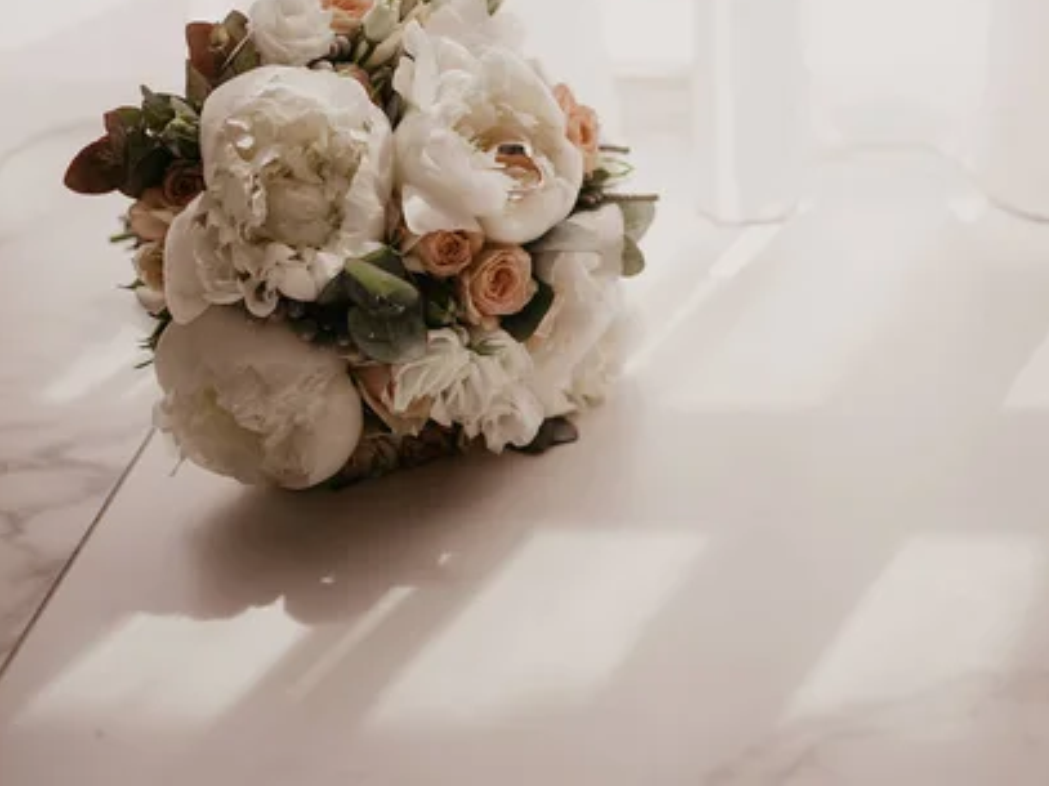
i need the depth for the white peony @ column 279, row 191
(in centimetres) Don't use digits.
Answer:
One hundred thirty centimetres
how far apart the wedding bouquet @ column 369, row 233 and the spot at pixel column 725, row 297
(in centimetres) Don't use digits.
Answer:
Thirty-five centimetres
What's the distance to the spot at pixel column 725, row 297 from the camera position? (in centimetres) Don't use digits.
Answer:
One hundred sixty-two centimetres
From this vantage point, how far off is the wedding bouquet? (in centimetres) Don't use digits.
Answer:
One hundred thirty-two centimetres
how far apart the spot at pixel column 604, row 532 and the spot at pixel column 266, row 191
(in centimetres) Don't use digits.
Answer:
Twenty-three centimetres
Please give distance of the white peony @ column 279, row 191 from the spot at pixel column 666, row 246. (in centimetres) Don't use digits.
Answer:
Forty-three centimetres
